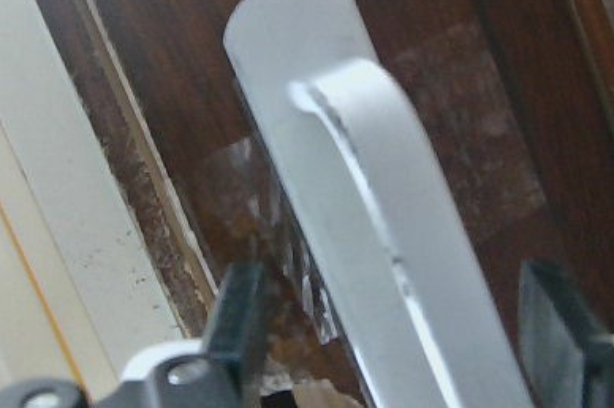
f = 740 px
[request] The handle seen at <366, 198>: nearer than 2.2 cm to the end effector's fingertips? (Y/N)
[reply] N
